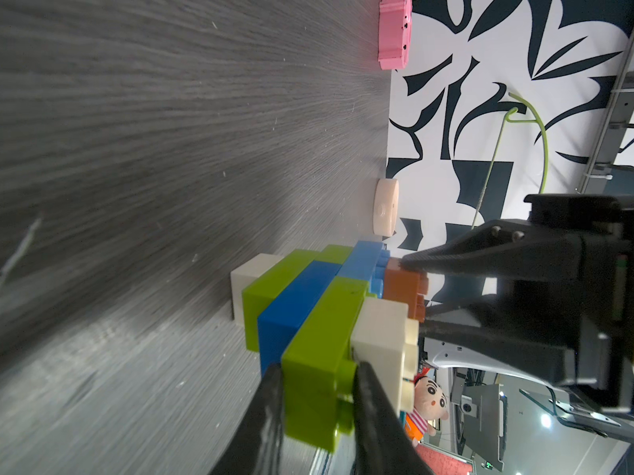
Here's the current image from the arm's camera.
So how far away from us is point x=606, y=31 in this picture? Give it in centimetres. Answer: 49.6 centimetres
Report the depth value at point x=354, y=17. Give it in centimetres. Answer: 29.1 centimetres
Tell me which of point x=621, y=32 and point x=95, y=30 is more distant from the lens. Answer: Point x=621, y=32
